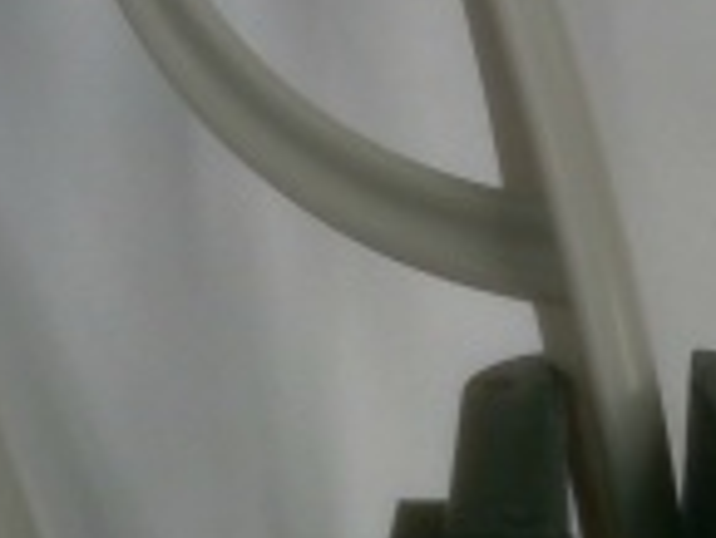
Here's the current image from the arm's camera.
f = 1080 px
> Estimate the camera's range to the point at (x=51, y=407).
7 inches
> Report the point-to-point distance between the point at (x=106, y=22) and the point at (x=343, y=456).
3 inches
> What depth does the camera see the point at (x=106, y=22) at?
7 inches
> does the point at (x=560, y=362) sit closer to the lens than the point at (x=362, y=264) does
Yes
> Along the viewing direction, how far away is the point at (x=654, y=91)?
8 inches
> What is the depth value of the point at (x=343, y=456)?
7 inches
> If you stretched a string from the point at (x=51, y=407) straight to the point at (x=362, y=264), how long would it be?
2 inches
